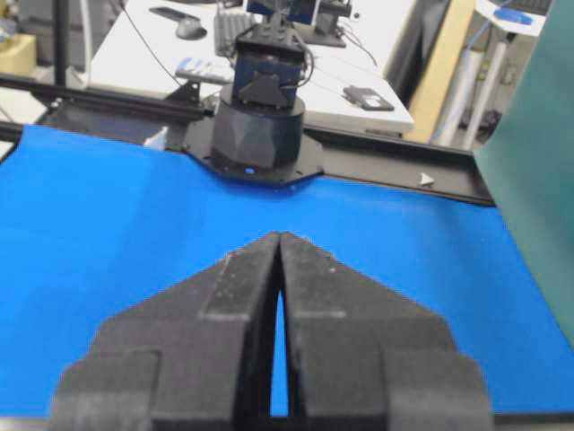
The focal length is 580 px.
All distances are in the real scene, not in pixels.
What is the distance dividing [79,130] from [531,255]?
61.9 centimetres

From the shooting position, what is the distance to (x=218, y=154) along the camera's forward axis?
0.782 metres

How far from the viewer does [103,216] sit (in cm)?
64.5

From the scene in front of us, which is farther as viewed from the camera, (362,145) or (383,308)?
(362,145)

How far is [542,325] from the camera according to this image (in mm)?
636

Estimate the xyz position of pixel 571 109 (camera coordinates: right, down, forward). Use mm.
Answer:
(356, -139, 718)

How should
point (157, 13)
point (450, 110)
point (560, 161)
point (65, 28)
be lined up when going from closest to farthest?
point (560, 161) → point (65, 28) → point (157, 13) → point (450, 110)

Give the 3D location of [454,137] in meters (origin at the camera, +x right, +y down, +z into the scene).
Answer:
(0.804, -0.401, 2.742)

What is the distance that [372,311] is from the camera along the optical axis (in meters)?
0.097

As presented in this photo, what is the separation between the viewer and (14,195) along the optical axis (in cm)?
63.8

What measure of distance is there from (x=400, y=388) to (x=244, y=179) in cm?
67.8

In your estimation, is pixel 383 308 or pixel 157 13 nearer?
pixel 383 308

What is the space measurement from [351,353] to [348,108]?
3.734ft

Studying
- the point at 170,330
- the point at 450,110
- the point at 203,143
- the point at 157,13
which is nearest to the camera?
the point at 170,330

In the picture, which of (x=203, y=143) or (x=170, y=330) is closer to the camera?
(x=170, y=330)

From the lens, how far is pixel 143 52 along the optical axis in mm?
1216

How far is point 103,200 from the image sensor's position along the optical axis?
0.670m

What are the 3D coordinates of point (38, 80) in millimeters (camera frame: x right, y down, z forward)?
(-380, -221, 902)

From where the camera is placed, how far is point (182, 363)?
8.0 centimetres

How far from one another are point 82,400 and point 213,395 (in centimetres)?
1.7

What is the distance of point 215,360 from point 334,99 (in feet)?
3.840

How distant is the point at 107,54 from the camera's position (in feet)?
3.818

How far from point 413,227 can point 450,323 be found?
17.0 centimetres
